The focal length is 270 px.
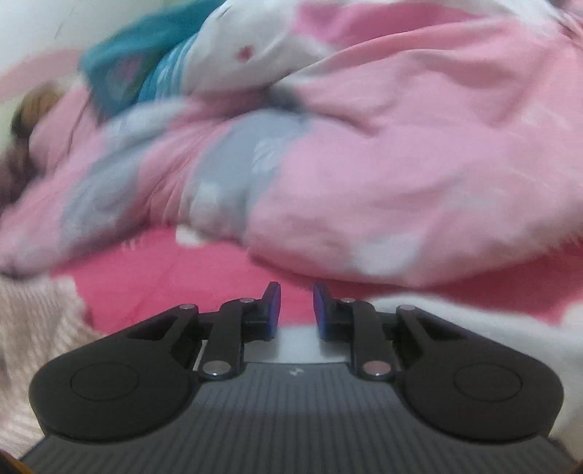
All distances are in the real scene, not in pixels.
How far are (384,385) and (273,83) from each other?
0.371 metres

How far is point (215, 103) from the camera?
0.366m

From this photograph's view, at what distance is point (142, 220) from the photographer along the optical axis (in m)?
0.351

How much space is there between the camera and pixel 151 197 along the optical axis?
1.138ft

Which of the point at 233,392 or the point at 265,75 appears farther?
the point at 265,75

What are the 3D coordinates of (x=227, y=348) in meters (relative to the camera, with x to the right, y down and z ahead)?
(-0.019, 0.031, 0.066)

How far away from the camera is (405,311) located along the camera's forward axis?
8.7 cm

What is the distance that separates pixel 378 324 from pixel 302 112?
312 millimetres

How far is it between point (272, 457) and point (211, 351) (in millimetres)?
36

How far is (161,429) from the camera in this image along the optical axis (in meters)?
0.036

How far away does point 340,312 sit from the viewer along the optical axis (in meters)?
0.095

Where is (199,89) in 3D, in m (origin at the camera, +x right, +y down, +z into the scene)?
(-0.152, -0.224, 0.359)

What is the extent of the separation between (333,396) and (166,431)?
1.37 inches

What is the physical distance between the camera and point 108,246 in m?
0.333

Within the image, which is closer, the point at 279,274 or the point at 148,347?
the point at 148,347

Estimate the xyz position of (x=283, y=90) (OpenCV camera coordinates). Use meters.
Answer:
(-0.019, -0.195, 0.331)

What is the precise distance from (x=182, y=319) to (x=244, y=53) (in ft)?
1.205

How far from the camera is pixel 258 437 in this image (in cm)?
3.8

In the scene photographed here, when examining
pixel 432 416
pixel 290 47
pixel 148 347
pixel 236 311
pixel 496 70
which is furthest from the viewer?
pixel 290 47

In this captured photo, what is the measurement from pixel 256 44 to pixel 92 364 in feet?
1.284

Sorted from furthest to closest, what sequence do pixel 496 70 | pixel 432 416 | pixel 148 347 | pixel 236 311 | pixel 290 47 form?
pixel 290 47, pixel 496 70, pixel 236 311, pixel 148 347, pixel 432 416

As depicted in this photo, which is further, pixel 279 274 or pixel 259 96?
pixel 259 96

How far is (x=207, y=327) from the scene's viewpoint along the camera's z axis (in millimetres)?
83
